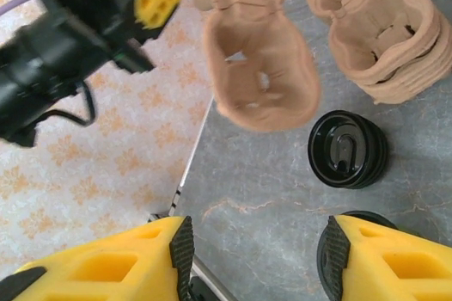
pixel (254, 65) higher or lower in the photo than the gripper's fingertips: Higher.
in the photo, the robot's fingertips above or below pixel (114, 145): Below.
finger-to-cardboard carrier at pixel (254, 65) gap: 18 centimetres.
